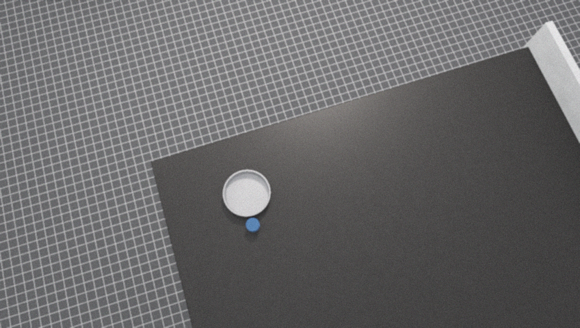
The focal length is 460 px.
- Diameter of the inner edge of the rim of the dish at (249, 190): 11.8 cm
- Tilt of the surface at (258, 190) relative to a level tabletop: 0°
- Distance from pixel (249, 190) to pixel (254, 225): 9.8 cm
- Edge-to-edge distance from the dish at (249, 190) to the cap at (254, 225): 0.7 cm
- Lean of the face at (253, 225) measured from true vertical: 90°
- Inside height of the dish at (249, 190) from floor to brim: 1.6 cm
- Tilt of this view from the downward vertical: 16°
